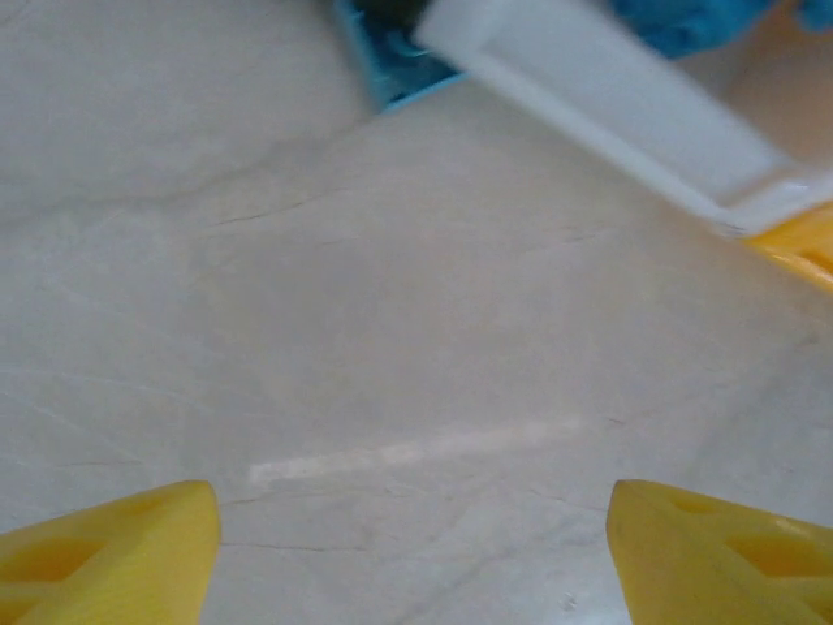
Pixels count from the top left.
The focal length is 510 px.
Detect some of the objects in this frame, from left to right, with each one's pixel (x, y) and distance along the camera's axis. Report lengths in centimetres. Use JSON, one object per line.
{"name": "blue object", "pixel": [397, 72], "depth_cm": 13.4}
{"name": "white plastic box", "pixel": [739, 136], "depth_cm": 13.6}
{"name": "yellow plastic object", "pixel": [803, 245], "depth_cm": 15.6}

